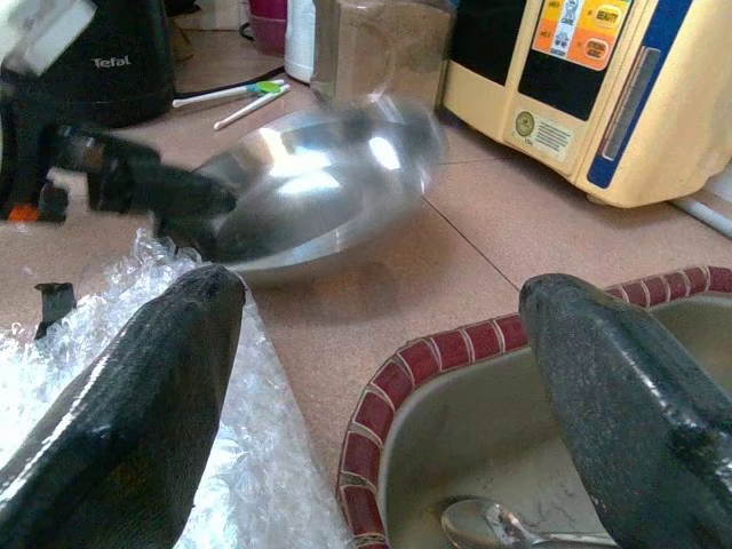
Is the distance from the camera to the point at (x=593, y=324) smaller than the distance from the camera to the point at (x=717, y=325)? Return a boolean.
=> True
What distance separates the point at (x=705, y=276) from the camera? Round it.
=> Roughly 30 centimetres from the viewpoint.
Estimate, in the real 3D scene, the distance from the point at (x=593, y=324) to the point at (x=272, y=142). Round it.
=> 26 centimetres
